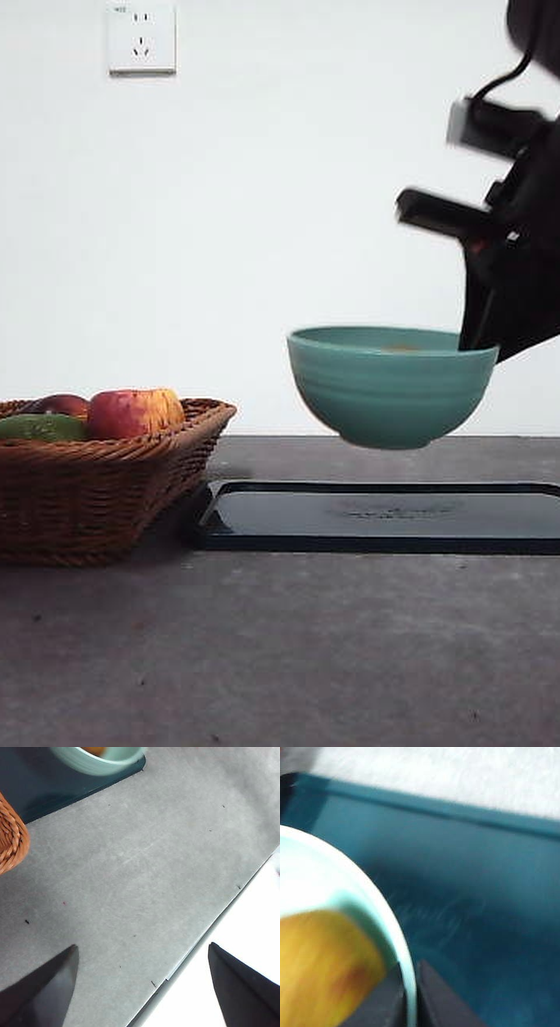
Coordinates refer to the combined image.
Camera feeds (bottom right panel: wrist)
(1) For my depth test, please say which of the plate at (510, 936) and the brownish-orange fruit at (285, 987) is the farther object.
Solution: The plate.
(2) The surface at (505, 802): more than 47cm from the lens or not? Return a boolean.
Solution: False
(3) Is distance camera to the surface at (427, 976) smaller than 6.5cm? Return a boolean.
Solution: False
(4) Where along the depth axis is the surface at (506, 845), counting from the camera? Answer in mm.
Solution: Around 232mm.
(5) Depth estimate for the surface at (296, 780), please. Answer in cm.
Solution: Around 27.5cm.
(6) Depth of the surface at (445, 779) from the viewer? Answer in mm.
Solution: Around 257mm.
